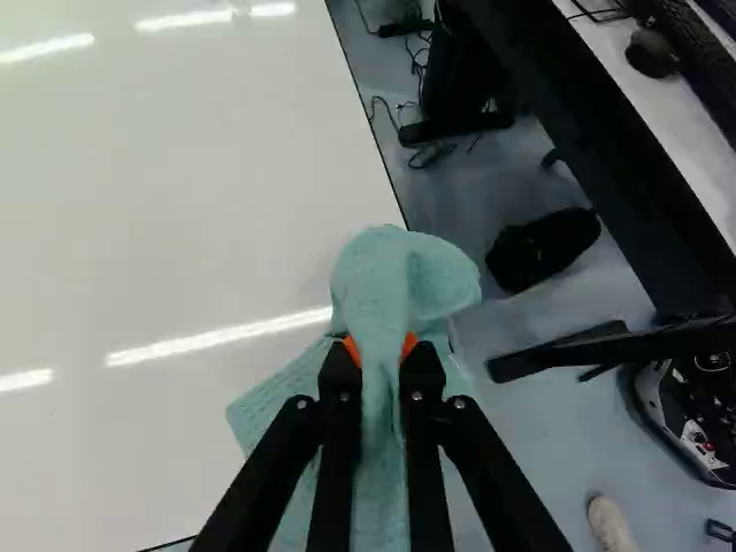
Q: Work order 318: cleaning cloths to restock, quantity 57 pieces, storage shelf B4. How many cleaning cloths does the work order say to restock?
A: The work order says to restock 57 pieces.
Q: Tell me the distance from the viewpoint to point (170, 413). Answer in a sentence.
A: Point (170, 413) is at a depth of 22 cm.
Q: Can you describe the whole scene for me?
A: A black gripper with orange at its tips grips a teal cloth over the edge of a shiny white table, which reflects the overhead lights. To the right is a grey floor with cables, a dark shoe and some black equipment. A desk with a keyboard and mouse is in the upper right corner.
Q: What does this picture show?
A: A black robot gripper is holding a light teal cloth at the edge of a glossy white table.
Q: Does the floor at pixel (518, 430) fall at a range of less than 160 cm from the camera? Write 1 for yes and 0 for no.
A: 1
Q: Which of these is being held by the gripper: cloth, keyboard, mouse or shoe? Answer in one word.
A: Cloth
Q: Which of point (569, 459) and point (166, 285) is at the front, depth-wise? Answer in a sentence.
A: Comparing point (569, 459) and point (166, 285), the smaller distance from the camera belongs to point (166, 285).
